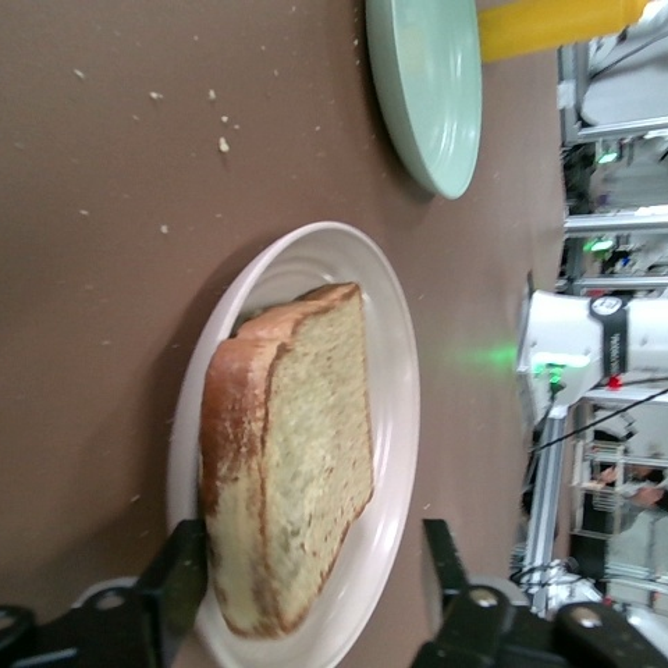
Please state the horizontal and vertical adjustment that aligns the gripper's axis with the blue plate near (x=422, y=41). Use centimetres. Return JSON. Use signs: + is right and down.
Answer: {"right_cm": 6.3, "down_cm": -25.7}
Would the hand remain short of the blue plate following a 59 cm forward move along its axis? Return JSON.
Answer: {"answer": false}
